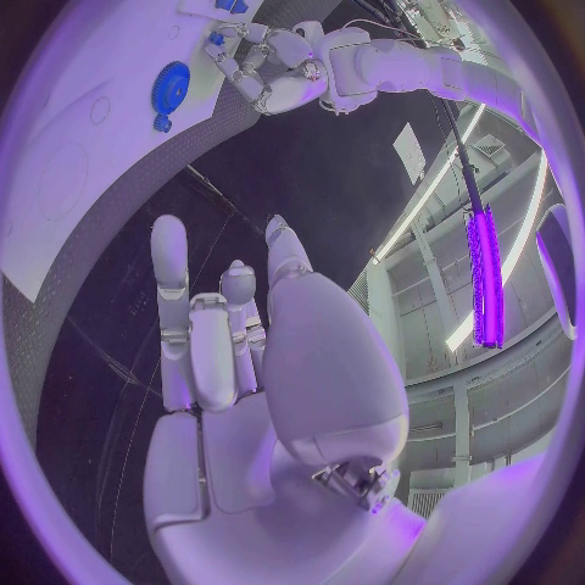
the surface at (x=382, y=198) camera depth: 889 mm.
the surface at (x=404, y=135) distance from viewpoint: 700 mm.
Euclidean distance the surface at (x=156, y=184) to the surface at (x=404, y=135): 1265 mm.
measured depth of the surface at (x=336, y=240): 1017 mm.
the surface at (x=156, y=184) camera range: 224 mm.
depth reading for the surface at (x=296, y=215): 934 mm.
